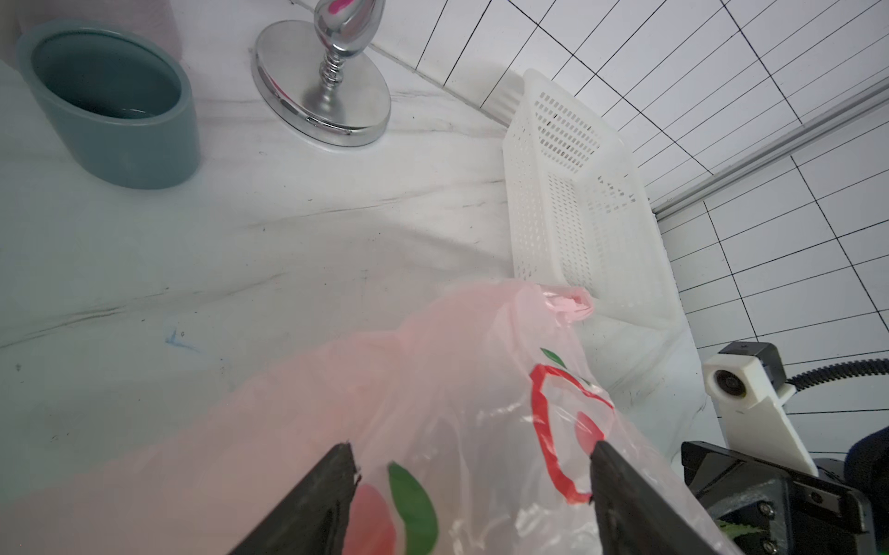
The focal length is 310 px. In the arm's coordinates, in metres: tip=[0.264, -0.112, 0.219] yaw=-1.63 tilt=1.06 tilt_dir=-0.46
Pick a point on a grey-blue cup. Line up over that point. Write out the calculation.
Grey-blue cup: pixel (109, 87)
Going straight down, the gripper lands at: (316, 450)
Offset right in the picture ≈ -0.182 m
Offset up in the picture ≈ 0.208 m
Picture right, in the arm's axes = (cos(yaw), sin(yaw)) = (cos(-1.63), sin(-1.63)) = (-0.059, -0.998)
Picture up, in the arm's axes = (-sin(yaw), cos(yaw)) = (0.998, -0.059)
Move = offset right × picture right + offset up × picture up = -0.182 × (-0.059, -0.998) + 0.208 × (0.998, -0.059) = (0.218, 0.169) m
New position = tip + move = (0.264, -0.112) + (0.218, 0.169) = (0.482, 0.057) m
Distance to move = √(0.218² + 0.169²) = 0.276 m
Already lined up (within 0.02 m)? 0.276 ≥ 0.02, so no
